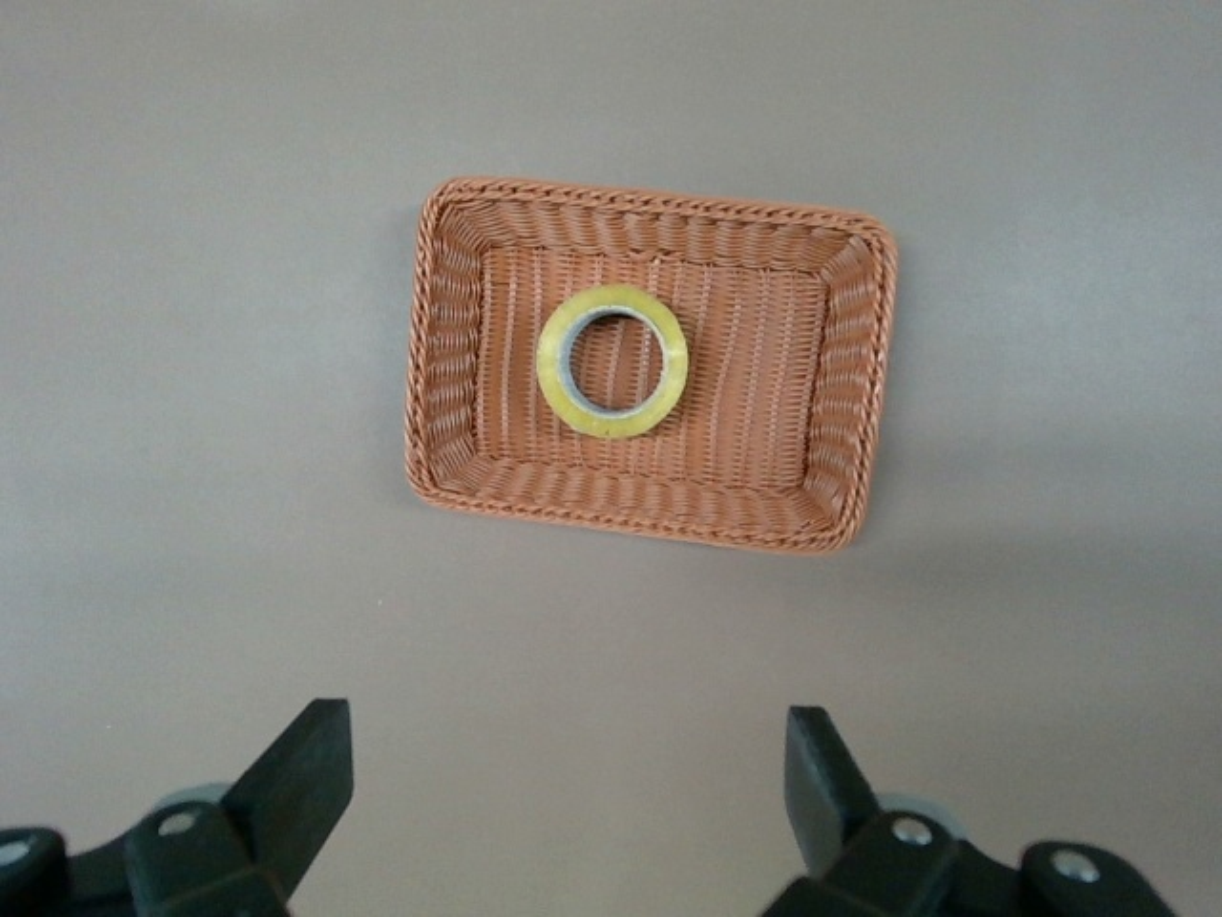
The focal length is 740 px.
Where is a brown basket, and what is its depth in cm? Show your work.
Location: (778, 291)
Opposite edges: (412, 342), (881, 387)
Span in the image = √((881 - 412)² + (387 - 342)²) = 471 px
True span ≈ 34.4 cm
Distance = focal length · true span / span in the image = 740 · 34.4 / 471 = 54.0 cm
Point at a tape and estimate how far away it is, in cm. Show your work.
Location: (592, 304)
Opposite edges: (612, 285), (612, 438)
Span in the image = 438 - 285 = 153 px
True span ≈ 11.3 cm
Distance = focal length · true span / span in the image = 740 · 11.3 / 153 = 54.7 cm
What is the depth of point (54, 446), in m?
0.657
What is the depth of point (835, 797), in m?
0.118
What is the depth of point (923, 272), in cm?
57.3
